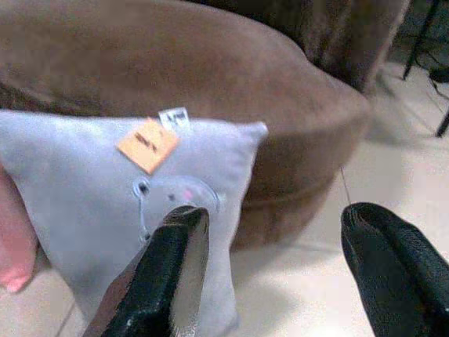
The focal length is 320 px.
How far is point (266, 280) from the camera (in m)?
0.674
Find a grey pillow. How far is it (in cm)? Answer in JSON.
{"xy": [81, 190], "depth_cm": 31.3}
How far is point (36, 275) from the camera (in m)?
0.608
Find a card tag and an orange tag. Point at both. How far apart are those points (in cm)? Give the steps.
Card tag: pixel (173, 117), depth ≈ 34.1 cm
Orange tag: pixel (150, 143), depth ≈ 32.5 cm
Gap in the image plane ≈ 3.5 cm
Depth gap = 34.1 − 32.5 = 1.6 cm
Total distance = √(gap in the image plane² + depth gap²) = √(3.5² + 1.6²) = 3.8 cm
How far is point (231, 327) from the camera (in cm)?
58.1
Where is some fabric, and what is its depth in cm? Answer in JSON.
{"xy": [18, 237], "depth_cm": 55.2}
